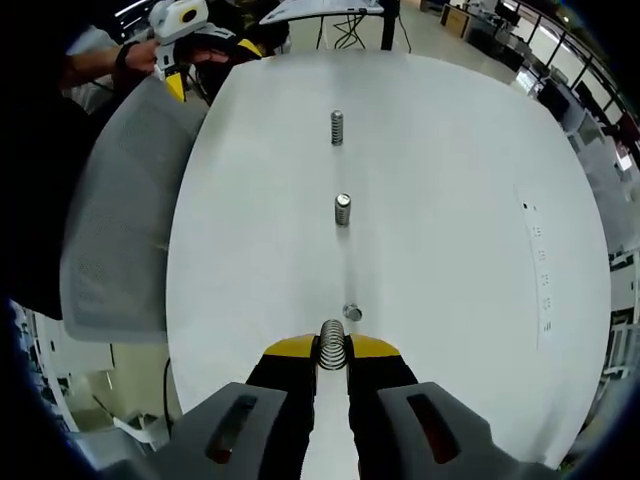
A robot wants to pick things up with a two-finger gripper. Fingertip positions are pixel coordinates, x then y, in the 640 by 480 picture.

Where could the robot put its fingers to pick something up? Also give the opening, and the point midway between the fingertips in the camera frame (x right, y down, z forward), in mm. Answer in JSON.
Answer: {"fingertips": [[315, 129], [359, 131]], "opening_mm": 59, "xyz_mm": [11, -153, 254]}

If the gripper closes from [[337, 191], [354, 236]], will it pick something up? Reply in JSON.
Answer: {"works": true}

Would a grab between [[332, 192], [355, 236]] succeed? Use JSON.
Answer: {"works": true}

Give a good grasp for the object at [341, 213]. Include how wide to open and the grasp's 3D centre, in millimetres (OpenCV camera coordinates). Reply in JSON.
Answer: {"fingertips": [[325, 212], [359, 214]], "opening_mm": 36, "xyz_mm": [14, -33, 222]}

